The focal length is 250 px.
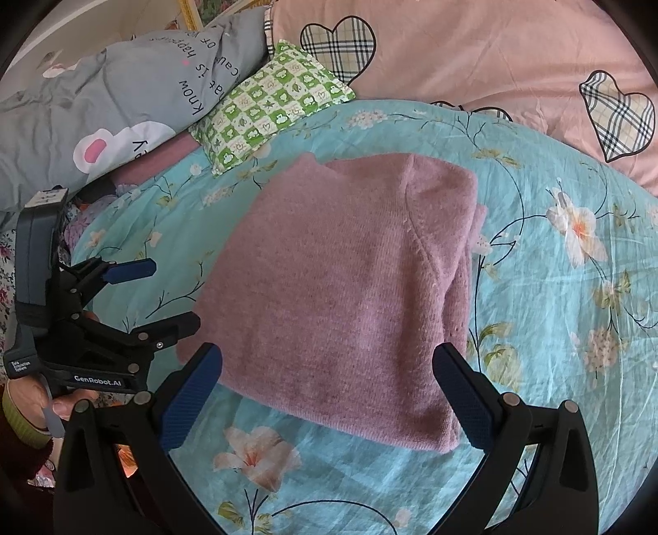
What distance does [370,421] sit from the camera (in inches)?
5.18

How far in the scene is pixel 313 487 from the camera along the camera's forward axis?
0.13 meters

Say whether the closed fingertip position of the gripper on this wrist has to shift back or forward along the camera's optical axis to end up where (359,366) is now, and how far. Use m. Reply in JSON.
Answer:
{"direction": "forward", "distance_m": 0.023}

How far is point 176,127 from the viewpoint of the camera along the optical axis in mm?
409

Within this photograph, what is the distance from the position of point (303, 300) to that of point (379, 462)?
0.13m

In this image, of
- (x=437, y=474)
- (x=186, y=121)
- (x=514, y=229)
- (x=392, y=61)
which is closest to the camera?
(x=437, y=474)

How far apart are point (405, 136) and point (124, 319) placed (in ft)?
1.65

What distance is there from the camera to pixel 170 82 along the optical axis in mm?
353

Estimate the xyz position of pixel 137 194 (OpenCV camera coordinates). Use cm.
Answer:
(-41.6, -17.0, 42.8)

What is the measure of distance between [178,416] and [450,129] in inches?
18.27

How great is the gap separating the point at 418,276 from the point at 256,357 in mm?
125

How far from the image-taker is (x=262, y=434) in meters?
0.16

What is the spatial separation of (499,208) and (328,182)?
20.5 cm

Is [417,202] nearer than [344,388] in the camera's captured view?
No

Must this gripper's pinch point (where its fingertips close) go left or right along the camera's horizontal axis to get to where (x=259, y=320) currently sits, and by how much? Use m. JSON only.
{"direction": "left", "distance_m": 0.051}

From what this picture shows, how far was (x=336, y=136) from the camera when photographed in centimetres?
41.0

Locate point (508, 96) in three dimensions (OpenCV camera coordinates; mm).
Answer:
(320, -308, 274)

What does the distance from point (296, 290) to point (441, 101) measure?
1.531 ft

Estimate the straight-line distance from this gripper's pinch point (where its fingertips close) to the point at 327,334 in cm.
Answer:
3.5

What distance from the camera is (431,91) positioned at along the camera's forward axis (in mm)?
369

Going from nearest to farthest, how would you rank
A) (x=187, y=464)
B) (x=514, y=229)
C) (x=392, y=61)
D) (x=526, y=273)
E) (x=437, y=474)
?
1. (x=437, y=474)
2. (x=187, y=464)
3. (x=526, y=273)
4. (x=514, y=229)
5. (x=392, y=61)

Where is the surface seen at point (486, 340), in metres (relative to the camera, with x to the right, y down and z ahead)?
(0.131, 0.057, 0.173)

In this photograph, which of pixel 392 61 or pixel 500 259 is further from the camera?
pixel 392 61

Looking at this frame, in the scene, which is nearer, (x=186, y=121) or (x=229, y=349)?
(x=229, y=349)

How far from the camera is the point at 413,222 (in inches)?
7.44

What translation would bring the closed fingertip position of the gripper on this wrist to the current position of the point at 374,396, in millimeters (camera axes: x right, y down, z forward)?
(28, 39, 11)

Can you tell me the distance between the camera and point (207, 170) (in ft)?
1.67
